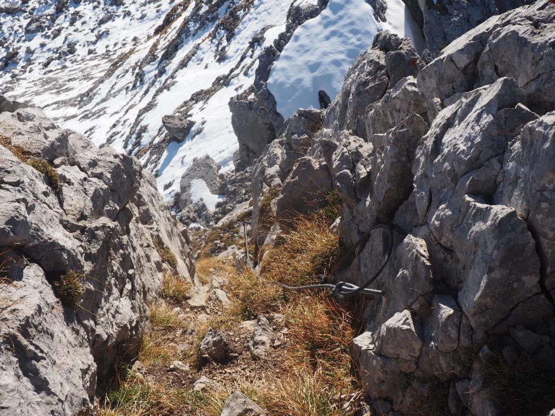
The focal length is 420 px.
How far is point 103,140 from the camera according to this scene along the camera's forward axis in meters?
40.2

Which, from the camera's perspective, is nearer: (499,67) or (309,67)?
(499,67)

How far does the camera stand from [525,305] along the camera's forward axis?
3291 millimetres

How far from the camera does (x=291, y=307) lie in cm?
681

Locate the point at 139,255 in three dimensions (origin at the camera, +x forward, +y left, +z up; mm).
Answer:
(8094, 2677, -920)

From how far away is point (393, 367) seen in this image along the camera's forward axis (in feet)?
13.9

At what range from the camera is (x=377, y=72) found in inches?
354

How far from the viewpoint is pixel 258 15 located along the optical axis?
37000 mm

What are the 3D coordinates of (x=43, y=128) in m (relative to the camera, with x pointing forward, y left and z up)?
(7.10, 3.98, 1.36)

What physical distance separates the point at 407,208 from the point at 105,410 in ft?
13.8

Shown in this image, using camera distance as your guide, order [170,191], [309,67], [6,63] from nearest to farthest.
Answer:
1. [309,67]
2. [170,191]
3. [6,63]

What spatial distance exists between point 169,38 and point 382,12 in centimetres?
4106

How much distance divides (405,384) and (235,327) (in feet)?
10.7

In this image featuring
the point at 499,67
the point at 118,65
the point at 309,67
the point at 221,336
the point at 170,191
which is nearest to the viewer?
the point at 499,67

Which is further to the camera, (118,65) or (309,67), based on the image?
(118,65)

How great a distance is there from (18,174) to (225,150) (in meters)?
24.7

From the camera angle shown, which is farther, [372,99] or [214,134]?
[214,134]

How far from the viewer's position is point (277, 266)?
26.0 ft

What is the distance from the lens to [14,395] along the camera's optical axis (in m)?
3.48

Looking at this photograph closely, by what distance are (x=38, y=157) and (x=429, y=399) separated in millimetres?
6242

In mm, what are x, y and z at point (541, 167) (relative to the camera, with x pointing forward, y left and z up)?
(3143, -1991, 304)

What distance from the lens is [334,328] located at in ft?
18.9

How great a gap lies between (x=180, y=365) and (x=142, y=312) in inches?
52.2
